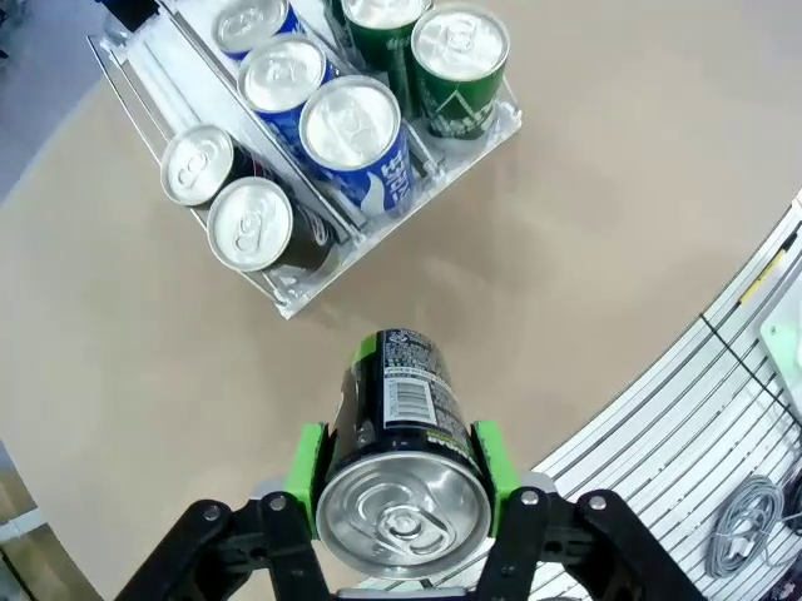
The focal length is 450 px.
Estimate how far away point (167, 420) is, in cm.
37.4
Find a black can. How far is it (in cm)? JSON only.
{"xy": [402, 438], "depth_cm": 11.6}
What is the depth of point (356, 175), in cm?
22.6
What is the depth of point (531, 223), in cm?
34.7
